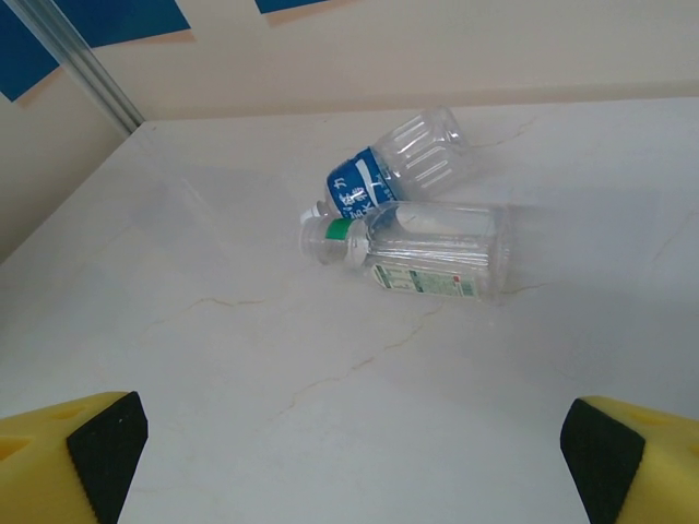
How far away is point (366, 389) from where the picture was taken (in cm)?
29.8

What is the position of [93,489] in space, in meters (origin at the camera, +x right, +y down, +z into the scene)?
(-0.047, 0.042, 0.078)

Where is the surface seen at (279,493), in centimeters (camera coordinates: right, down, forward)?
(-4.4, 14.9, 27.4)

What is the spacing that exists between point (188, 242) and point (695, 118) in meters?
0.487

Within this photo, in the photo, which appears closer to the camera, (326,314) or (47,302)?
(326,314)

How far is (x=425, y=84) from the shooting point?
469mm

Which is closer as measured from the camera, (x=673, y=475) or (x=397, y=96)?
(x=673, y=475)

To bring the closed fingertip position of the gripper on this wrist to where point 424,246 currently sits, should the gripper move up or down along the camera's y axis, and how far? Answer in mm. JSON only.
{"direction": "up", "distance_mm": 44}

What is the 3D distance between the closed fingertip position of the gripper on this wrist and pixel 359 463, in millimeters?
198

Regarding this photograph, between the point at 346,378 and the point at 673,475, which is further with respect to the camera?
the point at 346,378

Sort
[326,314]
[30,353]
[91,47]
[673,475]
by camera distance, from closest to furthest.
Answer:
[673,475] < [326,314] < [30,353] < [91,47]

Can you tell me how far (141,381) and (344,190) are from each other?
0.796 feet

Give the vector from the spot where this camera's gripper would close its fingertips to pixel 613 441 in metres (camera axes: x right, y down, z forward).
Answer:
(0.047, -0.001, -0.016)

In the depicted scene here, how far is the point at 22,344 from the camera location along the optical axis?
1.538 ft

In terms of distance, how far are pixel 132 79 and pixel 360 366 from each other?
0.644m

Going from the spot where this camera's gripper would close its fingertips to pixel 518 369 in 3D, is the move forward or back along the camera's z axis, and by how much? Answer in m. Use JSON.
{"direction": "forward", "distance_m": 0.177}

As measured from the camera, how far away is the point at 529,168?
0.372m

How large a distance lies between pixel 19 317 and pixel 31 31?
44.5cm

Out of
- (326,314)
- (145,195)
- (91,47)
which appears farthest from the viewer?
(91,47)

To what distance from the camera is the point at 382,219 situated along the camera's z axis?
0.322 m

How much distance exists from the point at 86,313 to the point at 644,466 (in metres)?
0.514

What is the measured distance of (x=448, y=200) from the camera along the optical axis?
381 mm

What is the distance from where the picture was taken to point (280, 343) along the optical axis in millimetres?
348

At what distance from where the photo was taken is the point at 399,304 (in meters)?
0.332

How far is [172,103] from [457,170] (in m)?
0.548

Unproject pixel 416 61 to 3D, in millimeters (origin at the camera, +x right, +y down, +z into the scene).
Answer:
(74, -212, 452)

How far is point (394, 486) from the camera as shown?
253 millimetres
